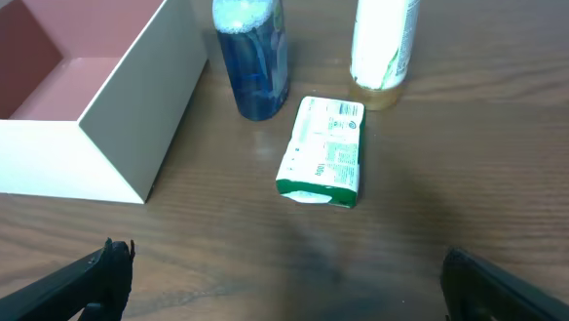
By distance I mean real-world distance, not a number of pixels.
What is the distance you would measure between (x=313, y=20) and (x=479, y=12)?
19.8cm

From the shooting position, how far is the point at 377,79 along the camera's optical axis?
0.848ft

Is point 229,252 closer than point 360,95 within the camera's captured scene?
Yes

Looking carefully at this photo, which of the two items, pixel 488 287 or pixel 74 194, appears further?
pixel 74 194

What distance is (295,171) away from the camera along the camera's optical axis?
0.716 feet

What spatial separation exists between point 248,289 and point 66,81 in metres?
0.312

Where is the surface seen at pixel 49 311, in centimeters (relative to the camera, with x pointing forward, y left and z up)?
(6.4, 4.8, -3.1)

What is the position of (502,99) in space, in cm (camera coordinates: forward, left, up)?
(28.2, -19.7, 5.5)

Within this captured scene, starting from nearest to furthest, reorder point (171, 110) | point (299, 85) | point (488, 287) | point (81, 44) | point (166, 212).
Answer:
1. point (488, 287)
2. point (166, 212)
3. point (171, 110)
4. point (299, 85)
5. point (81, 44)

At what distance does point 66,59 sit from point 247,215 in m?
0.316

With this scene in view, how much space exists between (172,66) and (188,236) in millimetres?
149

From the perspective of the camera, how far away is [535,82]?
0.291m

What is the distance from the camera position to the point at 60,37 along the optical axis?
354 mm

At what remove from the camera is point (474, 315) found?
3.27 inches

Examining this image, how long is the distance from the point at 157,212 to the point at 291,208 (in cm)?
10.3

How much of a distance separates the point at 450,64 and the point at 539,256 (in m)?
0.196

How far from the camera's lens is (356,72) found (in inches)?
10.55

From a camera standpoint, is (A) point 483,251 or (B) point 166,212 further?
(B) point 166,212

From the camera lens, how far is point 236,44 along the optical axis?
0.227m

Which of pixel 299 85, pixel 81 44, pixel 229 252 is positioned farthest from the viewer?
pixel 81 44

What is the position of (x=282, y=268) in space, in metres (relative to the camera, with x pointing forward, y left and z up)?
(0.209, 0.002, -0.071)

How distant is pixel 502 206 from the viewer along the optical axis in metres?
0.222

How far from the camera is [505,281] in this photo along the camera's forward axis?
0.071 meters
